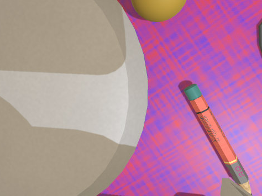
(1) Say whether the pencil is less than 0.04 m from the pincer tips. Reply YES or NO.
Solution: NO
